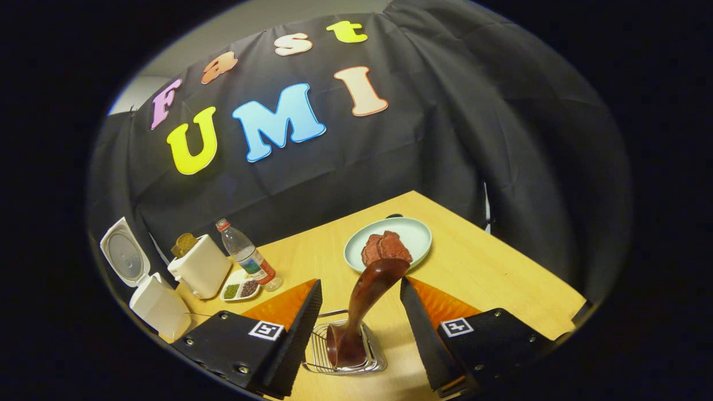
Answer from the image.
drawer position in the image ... Not in frame.
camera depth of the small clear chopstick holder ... Can't see any small clear chopstick holder.
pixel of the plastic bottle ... (246, 258)
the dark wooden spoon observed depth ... 11 cm.
